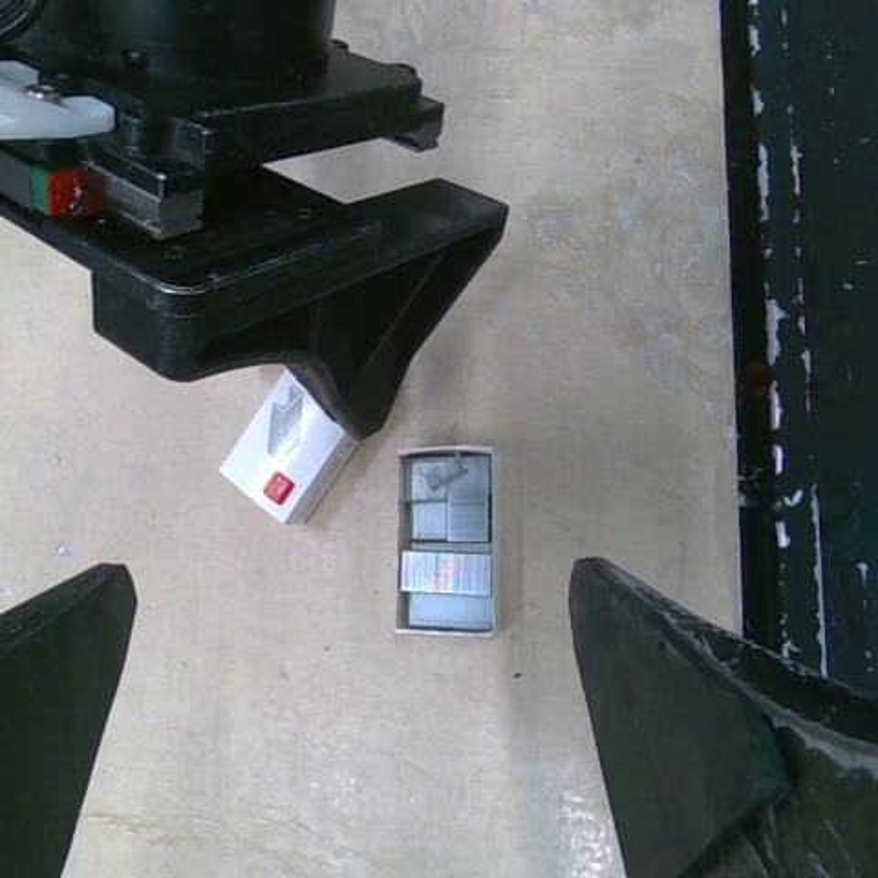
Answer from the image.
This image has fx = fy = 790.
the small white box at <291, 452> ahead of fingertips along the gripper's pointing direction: 0.08 m
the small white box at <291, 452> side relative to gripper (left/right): left
